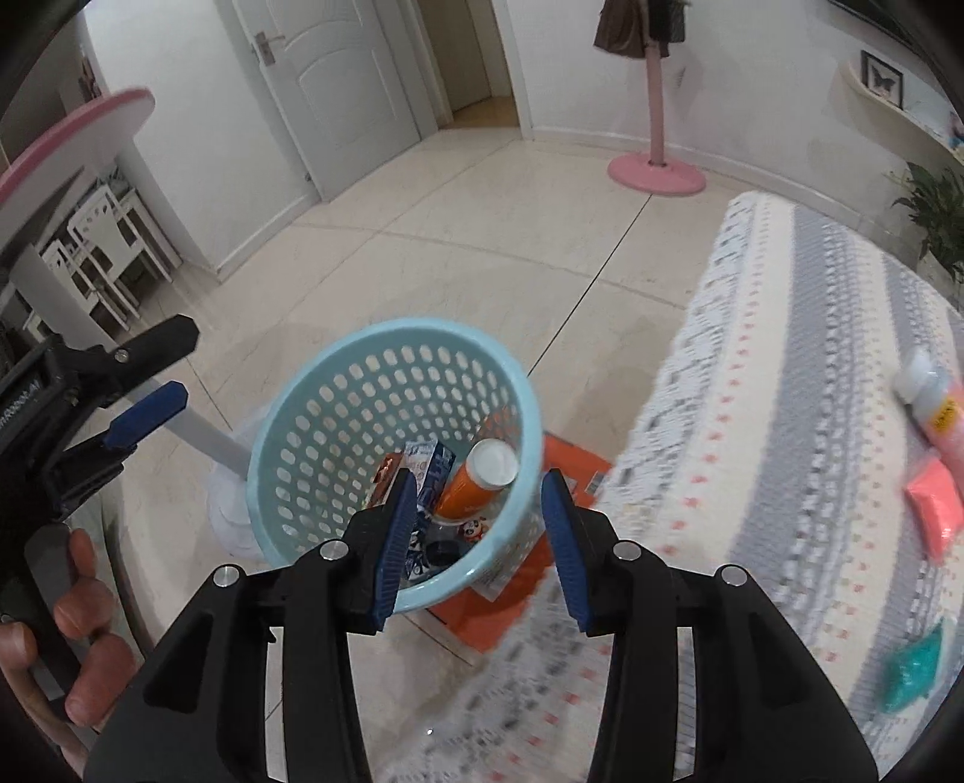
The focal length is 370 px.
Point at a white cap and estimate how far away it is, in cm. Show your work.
Pixel: (490, 463)
Edge pixels: (479, 486), (505, 443)
Apparent span = √((505 - 479)² + (486 - 443)²) = 50 px
Actual span ≈ 5.0 cm
Depth = focal length × actual span / apparent span = 370 × 5.0 / 50 = 37.0 cm
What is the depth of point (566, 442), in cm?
56.2
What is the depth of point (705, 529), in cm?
14.0
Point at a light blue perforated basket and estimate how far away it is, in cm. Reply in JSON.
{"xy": [410, 379], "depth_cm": 40.6}
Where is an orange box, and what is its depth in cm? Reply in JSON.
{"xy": [480, 621], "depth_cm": 42.3}
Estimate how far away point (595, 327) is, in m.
0.734
